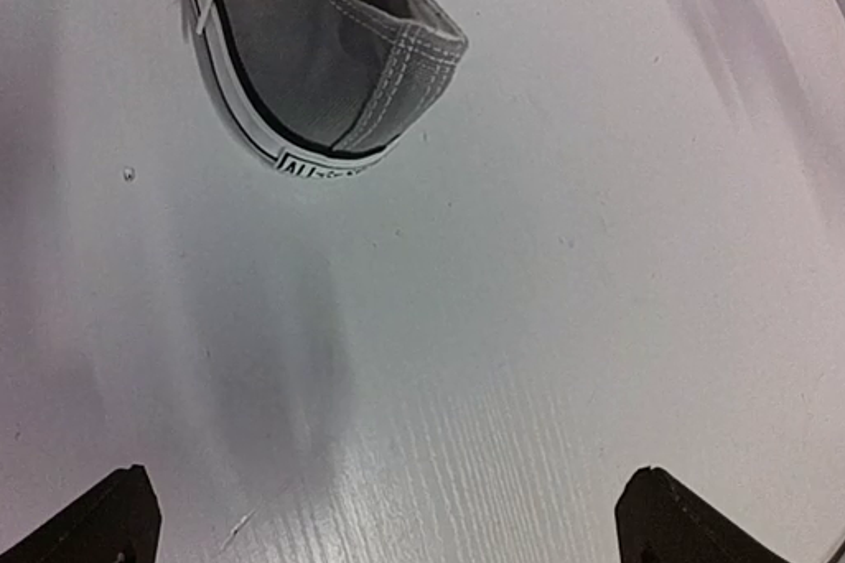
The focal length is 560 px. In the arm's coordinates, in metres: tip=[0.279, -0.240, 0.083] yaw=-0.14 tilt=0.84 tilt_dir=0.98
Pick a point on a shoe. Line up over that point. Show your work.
Shoe: at (333, 48)
Spot straight below the gripper: (284, 452)
Error right in the image ≈ -0.003 m
Error up in the image ≈ 0.113 m
Image right, in the arm's axes = (cos(yaw), sin(yaw)) = (cos(-0.14), sin(-0.14)) = (0.990, -0.140)
Image up, in the arm's axes = (-sin(yaw), cos(yaw)) = (0.140, 0.990)
Move = error right · image right + error up · image up = -0.003 · (0.990, -0.140) + 0.113 · (0.140, 0.990) = (0.013, 0.112) m
Goal = tip + move = (0.279, -0.240) + (0.013, 0.112) = (0.292, -0.128) m
Length of the move = √(0.013² + 0.112²) = 0.113 m
Lined up before the move (within 0.02 m)? 0.113 ≥ 0.02, so no
